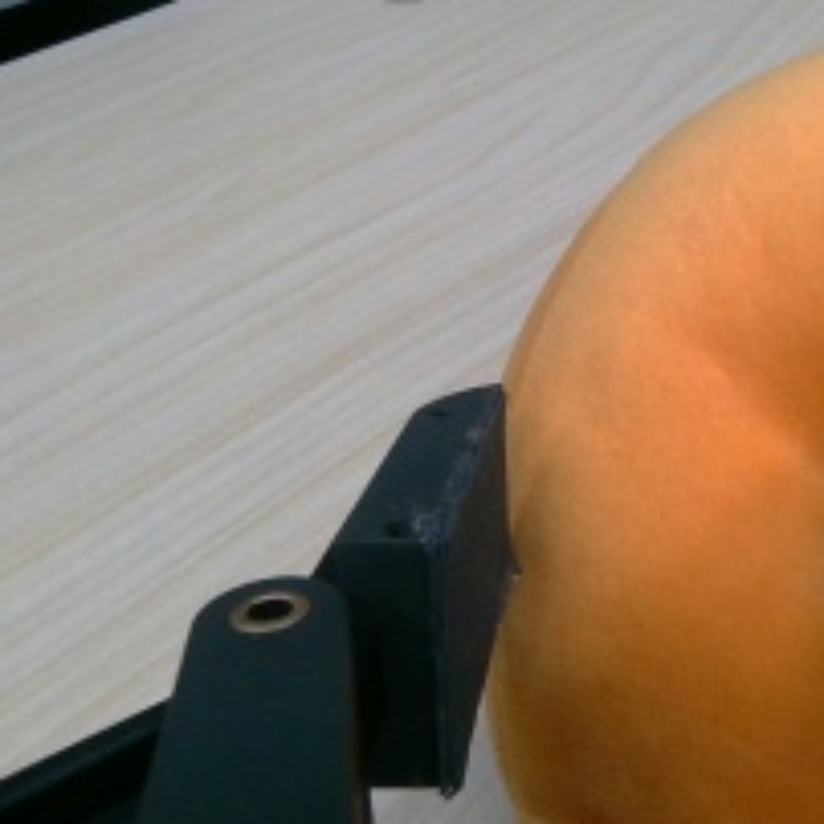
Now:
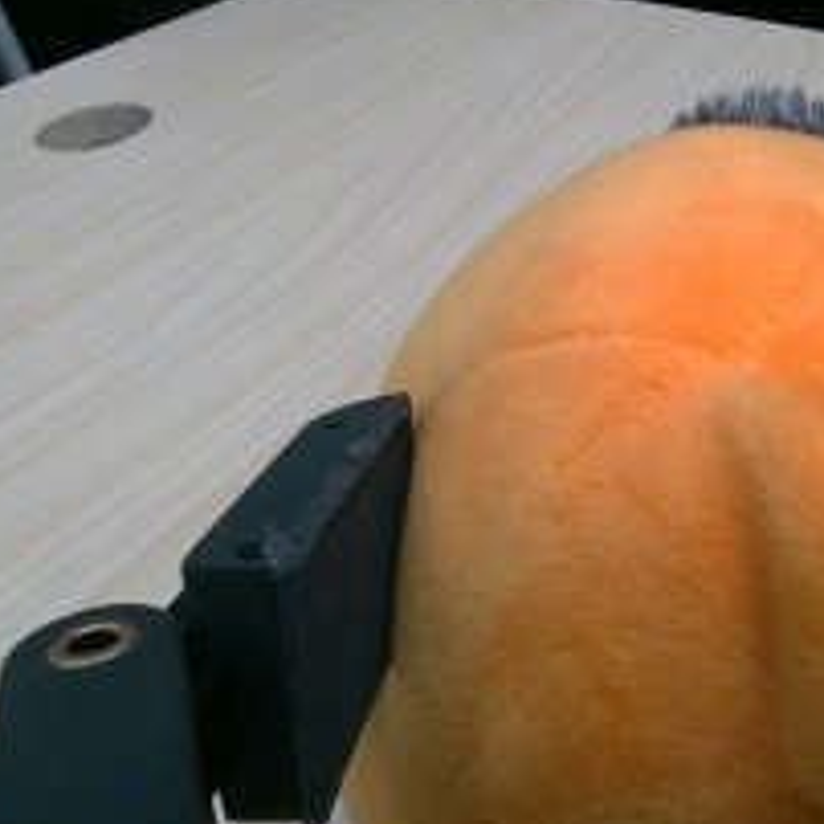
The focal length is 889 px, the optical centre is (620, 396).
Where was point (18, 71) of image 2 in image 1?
out of view
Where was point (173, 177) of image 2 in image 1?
[496, 30]
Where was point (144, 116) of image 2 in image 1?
out of view
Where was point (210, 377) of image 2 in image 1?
[539, 213]
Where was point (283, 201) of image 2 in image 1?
[602, 60]
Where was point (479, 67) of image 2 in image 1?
out of view
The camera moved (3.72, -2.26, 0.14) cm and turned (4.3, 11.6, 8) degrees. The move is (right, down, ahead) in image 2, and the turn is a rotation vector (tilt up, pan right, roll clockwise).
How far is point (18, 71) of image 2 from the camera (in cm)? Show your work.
In image 1: out of view, so can't triangulate
Depth by eye ≈ 170.6 cm
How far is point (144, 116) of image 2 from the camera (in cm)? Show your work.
In image 1: out of view, so can't triangulate
Depth by eye ≈ 40.5 cm
